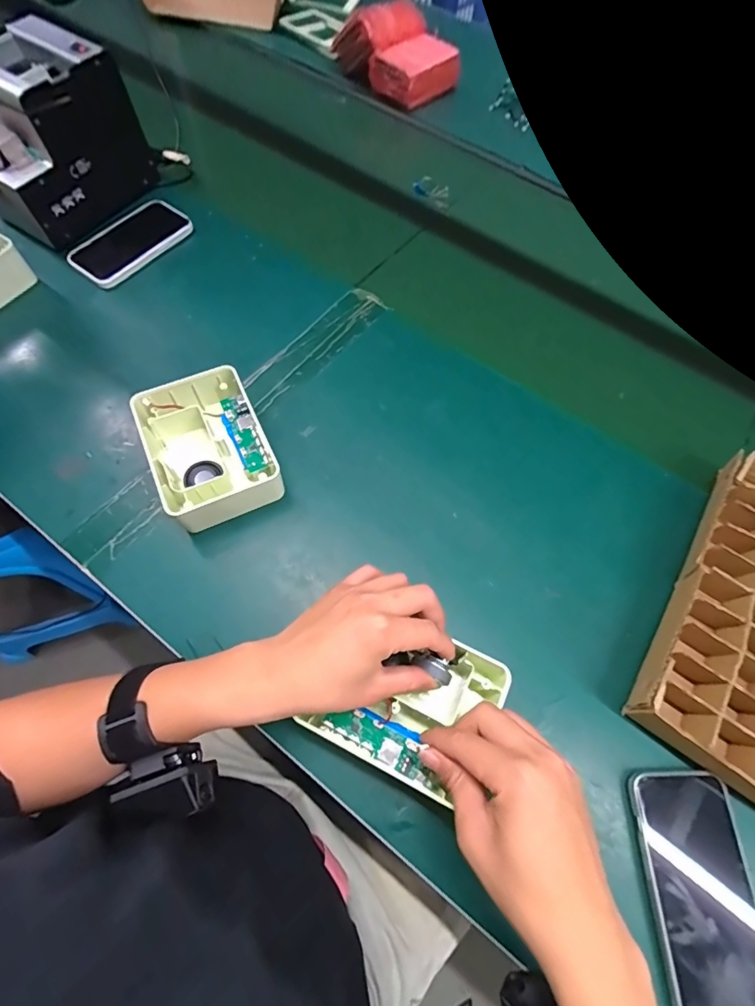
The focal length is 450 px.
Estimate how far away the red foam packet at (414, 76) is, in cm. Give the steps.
Endpoints: (372, 89), (460, 53)
Real size ≈ 16.6 cm
Apparent size = √((460 - 372)² + (89 - 53)²) = 95 px
Depth = focal length · real size / apparent size = 450 · 16.6 / 95 = 78.6 cm
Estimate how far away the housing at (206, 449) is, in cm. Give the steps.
Endpoints: (181, 378), (229, 520)
Real size ≈ 14.8 cm
Apparent size = √((229 - 181)² + (520 - 378)²) = 150 px
Depth = focal length · real size / apparent size = 450 · 14.8 / 150 = 44.4 cm
